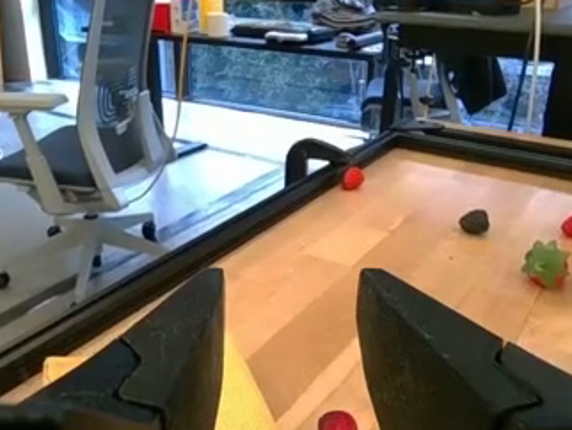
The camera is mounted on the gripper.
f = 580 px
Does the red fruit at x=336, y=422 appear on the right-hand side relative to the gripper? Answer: Yes
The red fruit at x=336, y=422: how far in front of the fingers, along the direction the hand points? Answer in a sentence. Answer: I'd say 159 mm.
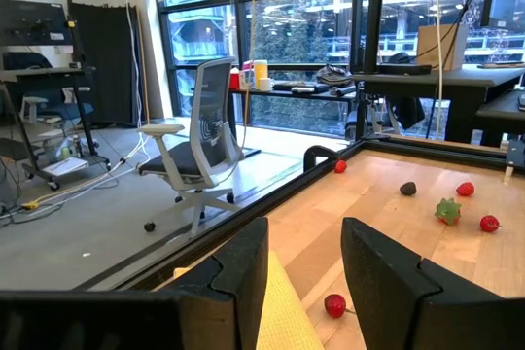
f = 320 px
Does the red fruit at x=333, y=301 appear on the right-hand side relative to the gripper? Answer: Yes
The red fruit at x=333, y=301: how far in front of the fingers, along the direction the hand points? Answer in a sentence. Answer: I'd say 157 mm.
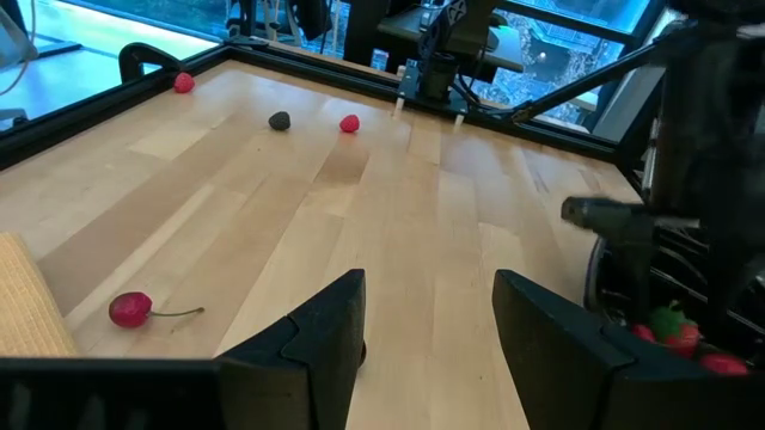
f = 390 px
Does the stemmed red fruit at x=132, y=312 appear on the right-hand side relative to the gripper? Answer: No
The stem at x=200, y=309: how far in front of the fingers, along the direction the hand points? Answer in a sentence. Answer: I'd say 129 mm.
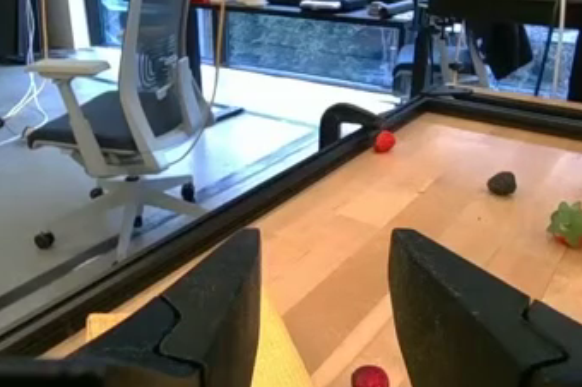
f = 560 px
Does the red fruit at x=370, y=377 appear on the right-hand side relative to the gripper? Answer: Yes
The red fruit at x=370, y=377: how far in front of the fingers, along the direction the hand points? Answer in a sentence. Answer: I'd say 158 mm.
